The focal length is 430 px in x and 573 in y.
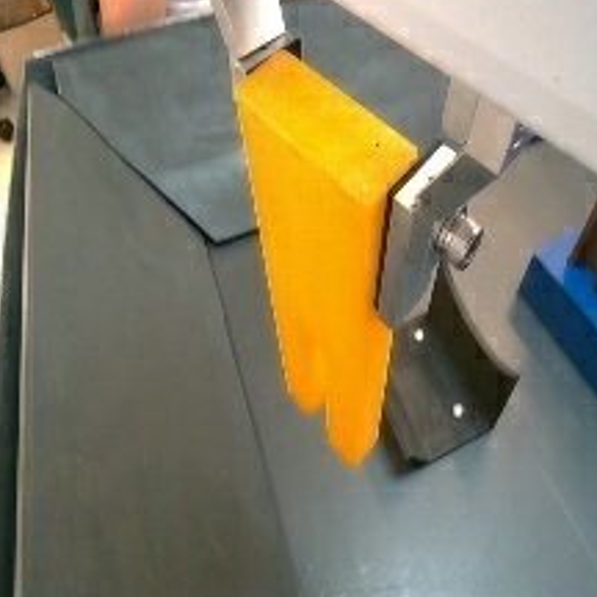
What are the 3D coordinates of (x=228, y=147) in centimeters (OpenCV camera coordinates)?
(-8.9, -14.4, 55.5)

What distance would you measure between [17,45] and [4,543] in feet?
7.817

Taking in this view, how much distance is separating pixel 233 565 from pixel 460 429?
0.235 m

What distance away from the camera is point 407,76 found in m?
0.601

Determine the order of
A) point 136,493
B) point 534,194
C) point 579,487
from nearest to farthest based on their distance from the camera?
point 136,493 < point 579,487 < point 534,194

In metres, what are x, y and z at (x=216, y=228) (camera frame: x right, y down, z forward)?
(-0.103, -0.067, 0.555)

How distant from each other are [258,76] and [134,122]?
0.450 meters

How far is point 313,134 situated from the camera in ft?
0.402

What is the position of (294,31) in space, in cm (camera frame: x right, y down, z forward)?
(-0.5, -26.1, 56.9)

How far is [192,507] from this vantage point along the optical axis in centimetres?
32.5

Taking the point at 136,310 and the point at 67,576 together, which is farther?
the point at 136,310

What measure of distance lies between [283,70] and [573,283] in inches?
16.96

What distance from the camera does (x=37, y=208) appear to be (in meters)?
0.389

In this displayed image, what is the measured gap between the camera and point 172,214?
1.767 feet

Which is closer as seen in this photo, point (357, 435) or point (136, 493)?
point (357, 435)

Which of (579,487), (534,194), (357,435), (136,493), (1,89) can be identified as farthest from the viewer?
(1,89)

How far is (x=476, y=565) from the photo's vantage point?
360 millimetres

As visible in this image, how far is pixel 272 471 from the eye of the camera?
16.18 inches

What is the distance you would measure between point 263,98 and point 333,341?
69mm

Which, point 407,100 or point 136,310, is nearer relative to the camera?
point 136,310

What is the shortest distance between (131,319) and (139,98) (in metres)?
0.245

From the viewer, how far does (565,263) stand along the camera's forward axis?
0.459 meters

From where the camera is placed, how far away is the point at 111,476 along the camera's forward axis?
0.973ft
